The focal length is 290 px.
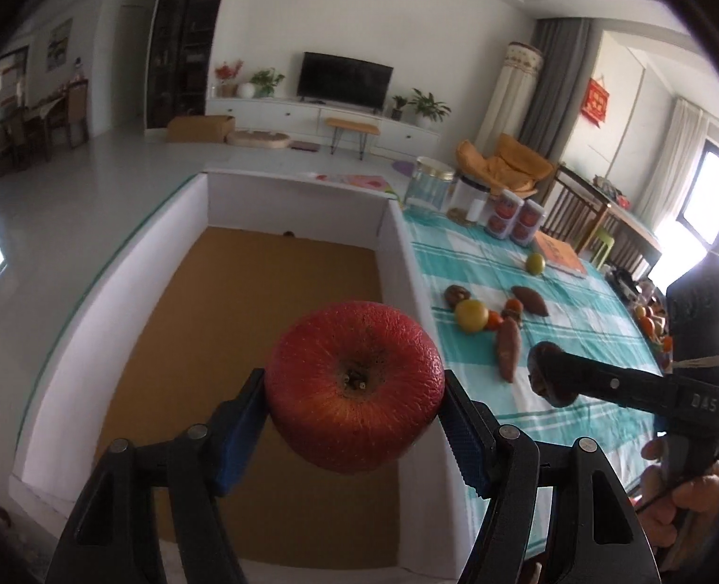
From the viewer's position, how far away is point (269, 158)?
2105 millimetres

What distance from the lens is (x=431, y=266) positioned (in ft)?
1.648

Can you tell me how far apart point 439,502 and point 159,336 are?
30.7 cm

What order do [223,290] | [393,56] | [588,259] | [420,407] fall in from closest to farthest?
[420,407] → [223,290] → [588,259] → [393,56]

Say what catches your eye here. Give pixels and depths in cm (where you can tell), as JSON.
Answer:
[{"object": "wrinkled red apple", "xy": [353, 386], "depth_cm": 8.4}, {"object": "white-walled box", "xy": [280, 325]}, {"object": "chestnut", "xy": [551, 379], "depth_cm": 11.8}]

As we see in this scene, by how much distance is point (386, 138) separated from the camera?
2.529m

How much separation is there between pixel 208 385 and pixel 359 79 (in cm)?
292.2

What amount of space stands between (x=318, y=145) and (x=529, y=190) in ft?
6.287

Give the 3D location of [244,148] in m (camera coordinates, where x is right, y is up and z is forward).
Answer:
(-0.989, 1.257, 2.181)

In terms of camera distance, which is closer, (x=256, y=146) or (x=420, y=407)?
(x=420, y=407)

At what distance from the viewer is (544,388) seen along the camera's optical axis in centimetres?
12.4

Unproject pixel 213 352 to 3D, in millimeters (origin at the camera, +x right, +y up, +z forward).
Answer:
(-152, -63, 271)

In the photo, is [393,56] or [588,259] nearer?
[588,259]

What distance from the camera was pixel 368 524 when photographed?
0.189 meters

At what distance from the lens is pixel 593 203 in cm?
201.6

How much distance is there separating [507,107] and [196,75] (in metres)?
3.068

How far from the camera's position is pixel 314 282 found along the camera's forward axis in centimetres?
38.6

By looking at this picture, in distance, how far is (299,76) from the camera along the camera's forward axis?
7.172ft
